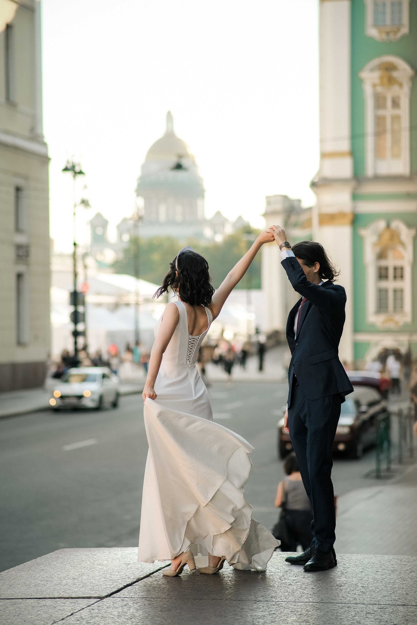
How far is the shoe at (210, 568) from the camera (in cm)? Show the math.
Opposite edges: (199, 572), (225, 558)
True span across the view ≈ 15.8 cm
Span in the image = √((225 − 199)² + (572 − 558)²) = 30 px
Focal length ≈ 2220 px
Depth = focal length × true span / span in the image = 2220 × 15.8 / 30 = 1169.2 cm
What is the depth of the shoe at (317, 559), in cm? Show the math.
Opposite edges: (304, 565), (334, 565)
True span across the view ≈ 16.7 cm
Span in the image = 334 − 304 = 30 px
Depth = focal length × true span / span in the image = 2220 × 16.7 / 30 = 1235.8 cm
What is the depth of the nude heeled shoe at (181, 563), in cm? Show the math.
Opposite edges: (162, 572), (194, 561)
True span across the view ≈ 18.4 cm
Span in the image = √((194 − 162)² + (572 − 561)²) = 34 px
Depth = focal length × true span / span in the image = 2220 × 18.4 / 34 = 1201.4 cm
